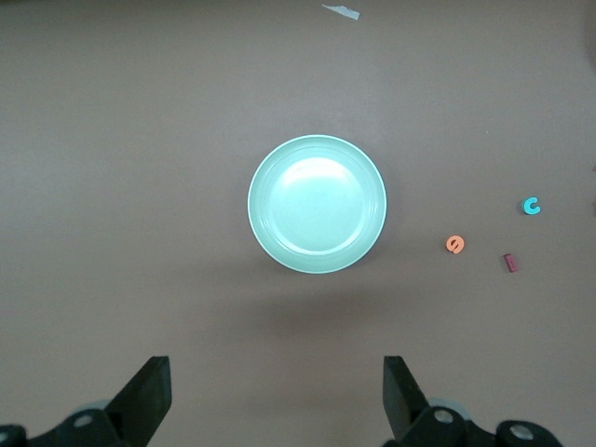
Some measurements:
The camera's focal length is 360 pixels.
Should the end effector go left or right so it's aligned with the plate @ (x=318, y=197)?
right
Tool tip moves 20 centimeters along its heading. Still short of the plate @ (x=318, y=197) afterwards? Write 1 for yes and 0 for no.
1
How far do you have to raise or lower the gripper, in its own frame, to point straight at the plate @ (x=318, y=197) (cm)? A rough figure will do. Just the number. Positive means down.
-7
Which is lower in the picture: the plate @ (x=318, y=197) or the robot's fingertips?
the robot's fingertips
